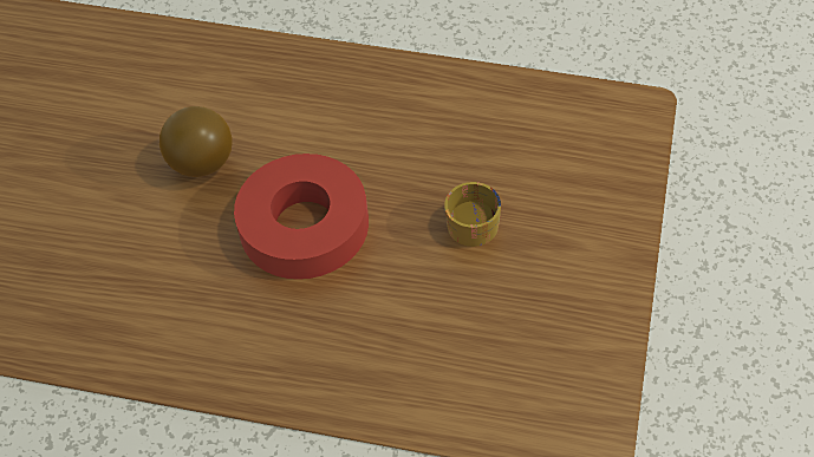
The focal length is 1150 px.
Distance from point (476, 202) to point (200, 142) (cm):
15.5
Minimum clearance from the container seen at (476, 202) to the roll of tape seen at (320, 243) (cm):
4.2
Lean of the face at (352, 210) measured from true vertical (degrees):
90
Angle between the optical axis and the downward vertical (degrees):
35
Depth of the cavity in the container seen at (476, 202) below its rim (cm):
1.5
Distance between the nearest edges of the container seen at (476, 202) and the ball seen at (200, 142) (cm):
12.7
